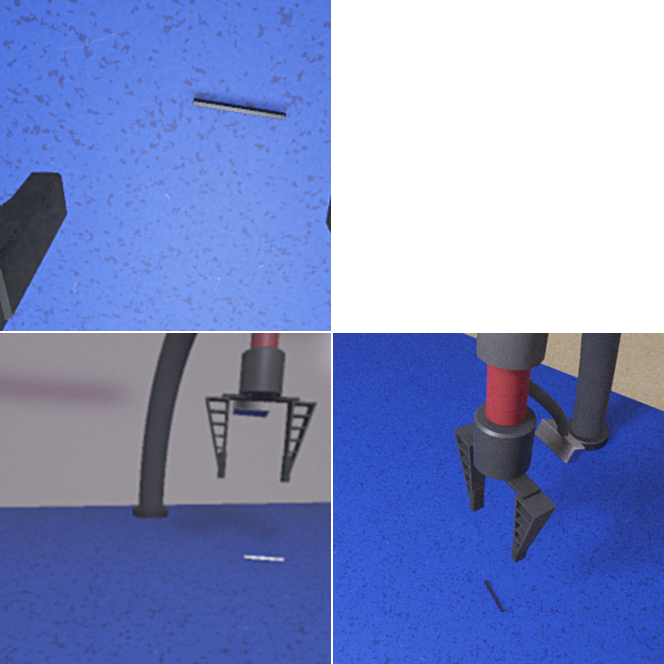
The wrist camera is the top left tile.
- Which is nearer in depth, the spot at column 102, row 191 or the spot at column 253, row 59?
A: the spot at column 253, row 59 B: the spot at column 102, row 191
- A
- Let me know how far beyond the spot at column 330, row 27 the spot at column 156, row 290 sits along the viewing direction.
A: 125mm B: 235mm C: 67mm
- A
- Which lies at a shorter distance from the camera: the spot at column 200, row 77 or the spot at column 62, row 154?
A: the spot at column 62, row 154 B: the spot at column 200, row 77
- B
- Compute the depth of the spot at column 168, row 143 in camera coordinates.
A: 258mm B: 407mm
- A
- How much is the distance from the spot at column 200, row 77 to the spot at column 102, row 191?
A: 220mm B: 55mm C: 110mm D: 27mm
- C
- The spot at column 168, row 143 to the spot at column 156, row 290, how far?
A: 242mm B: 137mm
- B
